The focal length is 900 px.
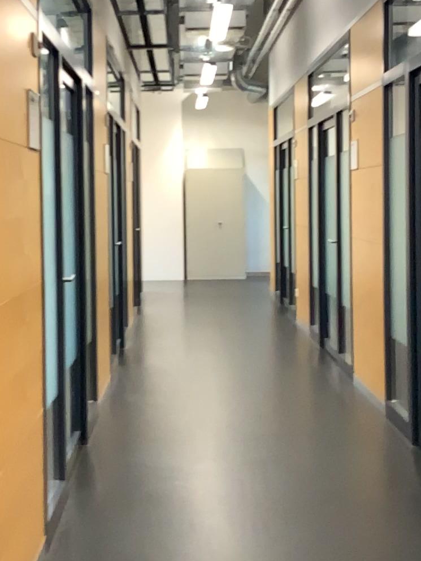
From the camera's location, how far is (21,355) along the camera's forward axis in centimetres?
311

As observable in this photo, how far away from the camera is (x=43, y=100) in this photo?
3433 mm

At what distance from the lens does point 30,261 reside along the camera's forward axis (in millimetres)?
3264

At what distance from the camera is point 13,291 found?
9.84 ft

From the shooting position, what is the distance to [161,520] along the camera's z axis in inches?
153

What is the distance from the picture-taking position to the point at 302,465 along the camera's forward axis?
462 cm

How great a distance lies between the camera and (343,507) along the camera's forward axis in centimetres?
406
